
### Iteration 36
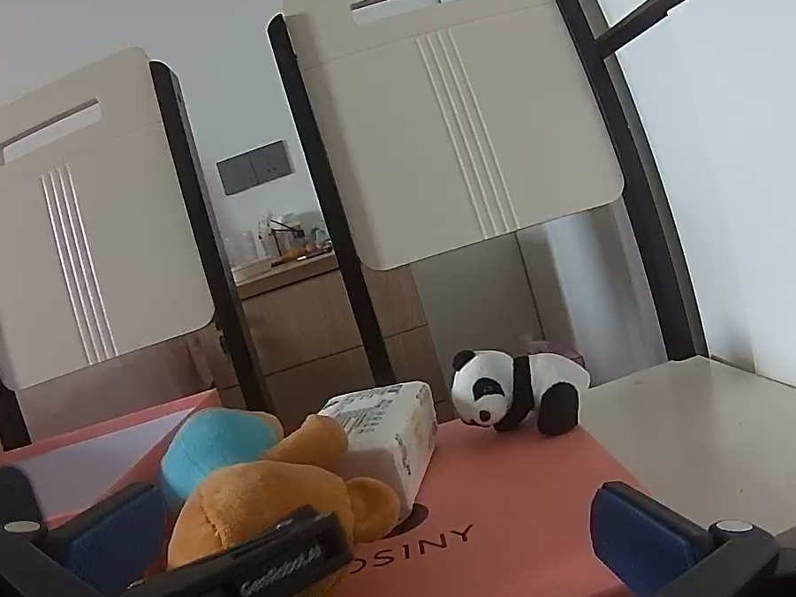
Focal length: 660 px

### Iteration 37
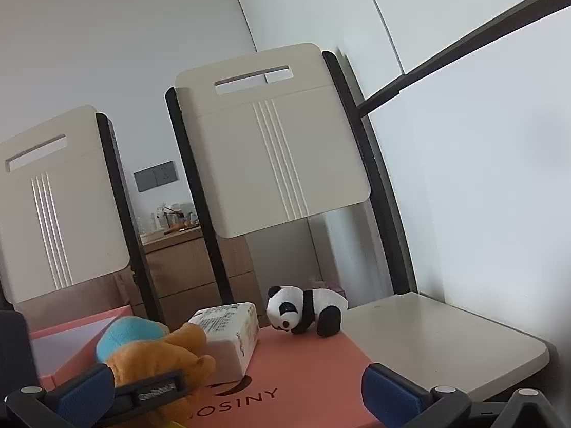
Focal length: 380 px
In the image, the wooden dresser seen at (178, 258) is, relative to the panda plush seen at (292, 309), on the left.
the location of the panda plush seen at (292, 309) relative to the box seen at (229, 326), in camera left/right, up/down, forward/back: 8 cm right, 1 cm up and 5 cm forward
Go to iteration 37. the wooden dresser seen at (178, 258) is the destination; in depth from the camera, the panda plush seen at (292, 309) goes farther
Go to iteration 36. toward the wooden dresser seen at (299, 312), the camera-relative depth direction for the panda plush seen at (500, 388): farther
